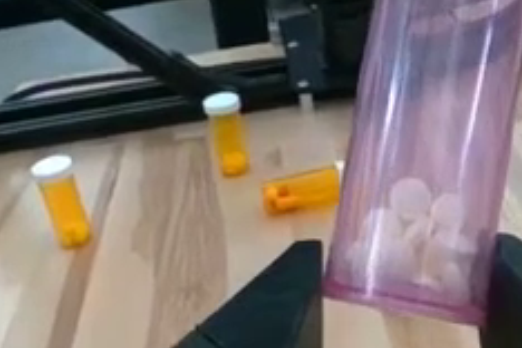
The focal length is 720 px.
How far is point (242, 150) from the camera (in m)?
0.568
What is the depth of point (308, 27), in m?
0.756
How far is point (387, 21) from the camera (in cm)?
10.7
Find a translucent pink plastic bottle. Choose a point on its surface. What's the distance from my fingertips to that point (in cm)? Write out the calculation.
Where the fingertips would meet: pixel (400, 269), depth ≈ 10.9 cm
Translucent pink plastic bottle: pixel (431, 97), depth ≈ 10.2 cm
Forward = object depth − fingertip depth = 10.2 − 10.9 = -0.7 cm
Right of the fingertips ≈ 0.4 cm
Down from the fingertips ≈ -2.6 cm
Distance = √(forward² + right² + down²) = √((-0.7)² + 0.4² + (-2.6)²) = 2.7 cm
